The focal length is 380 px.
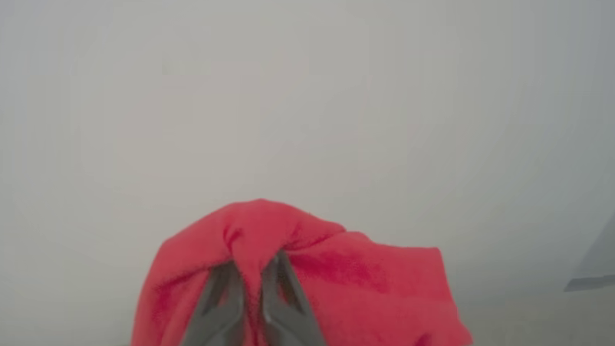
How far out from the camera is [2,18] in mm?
355

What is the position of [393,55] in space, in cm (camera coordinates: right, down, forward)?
(9.9, -13.8, 46.5)

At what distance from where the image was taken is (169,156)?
18.99 inches

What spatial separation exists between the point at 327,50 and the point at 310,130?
103mm

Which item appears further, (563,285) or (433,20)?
(563,285)

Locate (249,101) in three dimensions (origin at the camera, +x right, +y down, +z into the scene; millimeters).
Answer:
(-72, -88, 461)

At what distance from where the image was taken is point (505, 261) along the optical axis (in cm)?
71.1

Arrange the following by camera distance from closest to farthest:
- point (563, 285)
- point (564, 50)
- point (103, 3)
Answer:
point (103, 3), point (564, 50), point (563, 285)

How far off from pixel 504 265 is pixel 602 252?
186 mm

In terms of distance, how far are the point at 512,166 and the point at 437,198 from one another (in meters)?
0.11

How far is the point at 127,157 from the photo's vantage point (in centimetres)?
47.1

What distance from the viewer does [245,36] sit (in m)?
0.42

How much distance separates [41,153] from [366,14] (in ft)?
1.42

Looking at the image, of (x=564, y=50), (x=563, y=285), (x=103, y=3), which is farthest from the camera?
(x=563, y=285)

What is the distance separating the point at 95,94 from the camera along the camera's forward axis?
16.55 inches

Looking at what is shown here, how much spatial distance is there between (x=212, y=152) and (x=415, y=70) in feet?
0.89

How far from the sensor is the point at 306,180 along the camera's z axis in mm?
542

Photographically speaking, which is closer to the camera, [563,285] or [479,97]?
[479,97]

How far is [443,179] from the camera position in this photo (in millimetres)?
584

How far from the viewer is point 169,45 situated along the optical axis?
40.8 centimetres

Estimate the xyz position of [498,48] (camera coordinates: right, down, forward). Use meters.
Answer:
(0.226, -0.148, 0.482)

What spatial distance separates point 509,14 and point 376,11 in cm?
15.6

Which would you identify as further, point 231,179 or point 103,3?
point 231,179
